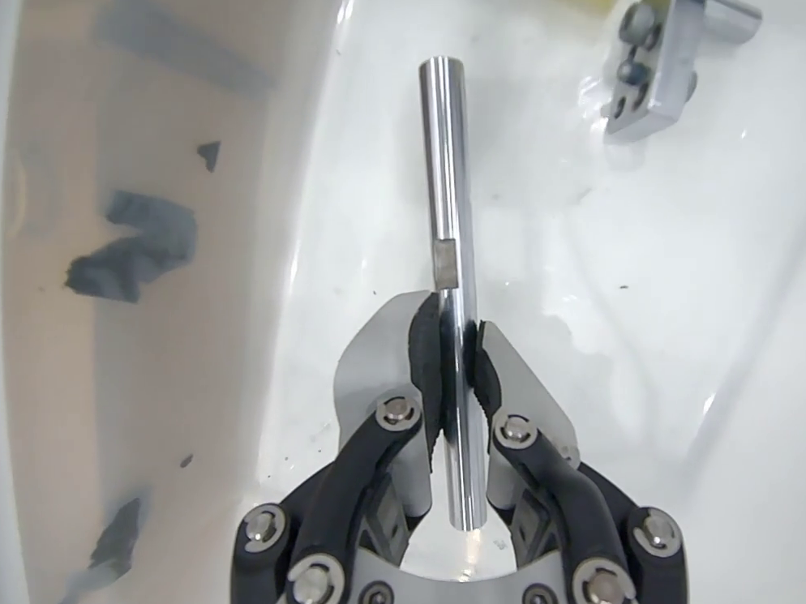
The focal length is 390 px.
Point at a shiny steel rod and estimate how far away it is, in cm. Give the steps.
Location: (446, 162)
Edge pixels: (440, 56), (470, 530)
Span in pixels = sqrt((470 - 440)^2 + (530 - 56)^2) = 475 px
True span: about 14.8 cm
Distance = focal length * true span / span in pixels = 390 * 14.8 / 475 = 12.2 cm
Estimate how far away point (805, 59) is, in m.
0.111
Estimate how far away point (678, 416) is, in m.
0.140
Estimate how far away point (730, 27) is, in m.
0.105
